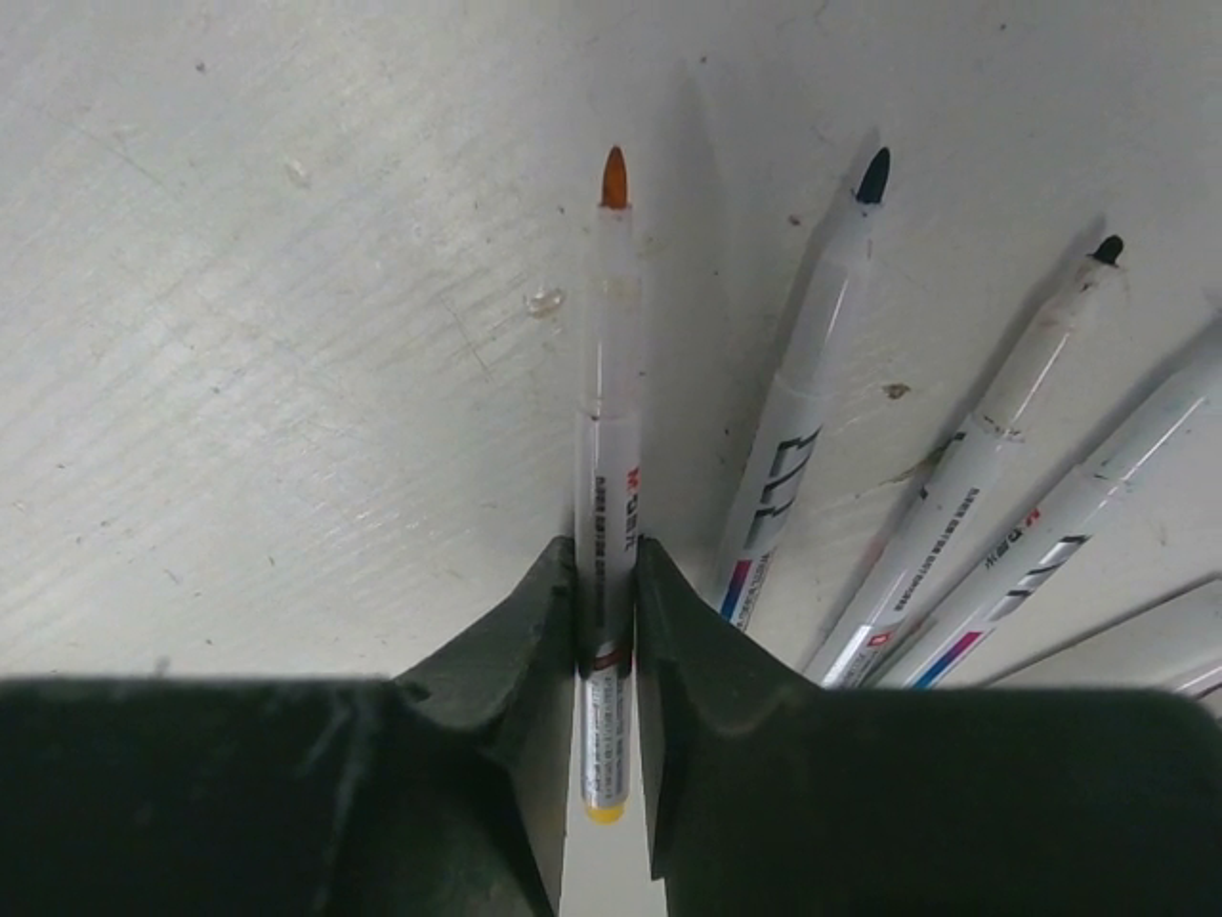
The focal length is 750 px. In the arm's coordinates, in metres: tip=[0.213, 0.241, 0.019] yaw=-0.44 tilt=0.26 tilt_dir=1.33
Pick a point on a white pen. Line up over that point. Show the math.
White pen: at (799, 396)
Where the gripper would land: (606, 551)
Gap right in the picture ≈ 0.030 m
Gap up in the picture ≈ 0.042 m
Picture right, in the arm's axes = (cos(yaw), sin(yaw)) = (cos(-0.44), sin(-0.44)) = (0.905, -0.426)
Picture up, in the arm's axes = (-sin(yaw), cos(yaw)) = (0.426, 0.905)
Move = gap right · picture right + gap up · picture up = 0.030 · (0.905, -0.426) + 0.042 · (0.426, 0.905) = (0.045, 0.025) m
Target = tip + move = (0.213, 0.241) + (0.045, 0.025) = (0.258, 0.266) m
Distance to move = √(0.045² + 0.025²) = 0.051 m
Lined up before moving (within 0.02 m)? 0.051 ≥ 0.02, so no
